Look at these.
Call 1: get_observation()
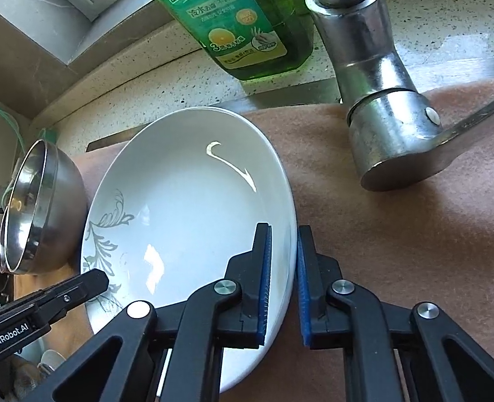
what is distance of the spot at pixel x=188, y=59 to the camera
12.1 in.

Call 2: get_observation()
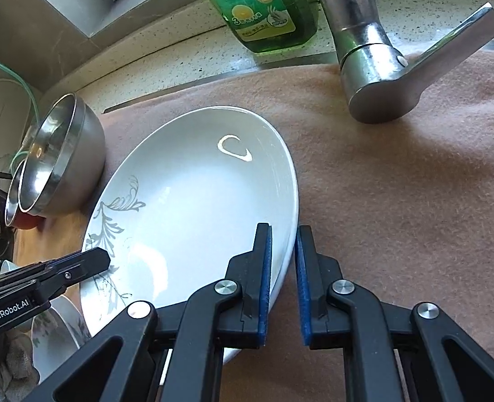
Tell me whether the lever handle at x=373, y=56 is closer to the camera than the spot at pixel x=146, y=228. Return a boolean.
True

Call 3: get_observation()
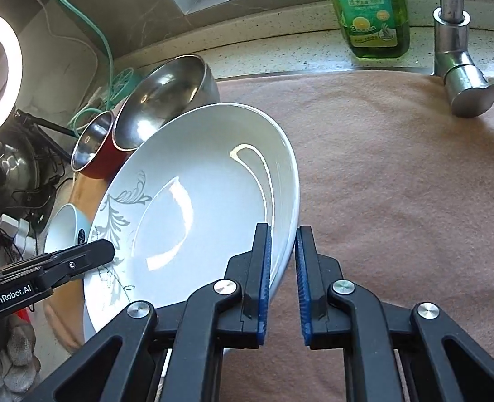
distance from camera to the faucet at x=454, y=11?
5.6 in.

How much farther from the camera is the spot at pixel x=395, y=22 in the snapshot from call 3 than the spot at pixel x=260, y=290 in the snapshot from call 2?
5.8 in.

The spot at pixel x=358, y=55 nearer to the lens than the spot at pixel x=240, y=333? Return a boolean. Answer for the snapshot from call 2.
False

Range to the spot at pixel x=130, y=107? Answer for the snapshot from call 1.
13.6 in.

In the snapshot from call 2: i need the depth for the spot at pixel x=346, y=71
5.6 in.

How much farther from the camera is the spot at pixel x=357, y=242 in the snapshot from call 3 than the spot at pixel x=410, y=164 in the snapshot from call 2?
2.7 in.

